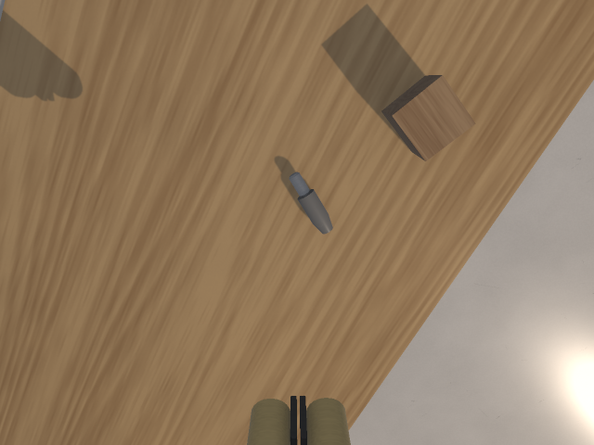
Measured from the camera, the block at (428,116) is 15.9 cm away.
In camera coordinates, the plug at (311,204) has a depth of 18.7 cm.
Comparing how far the surface at (522,381) and the surface at (155,47) are from the camera, the farther is the surface at (522,381).
The surface at (129,98) lies at roughly 18.1 cm from the camera.
Measured from the camera, the surface at (459,11) is 16.8 cm away.
From the lens, the surface at (372,118) is about 18.2 cm away.
Straight-line distance, the plug at (311,204) to the block at (428,116): 6.2 cm.
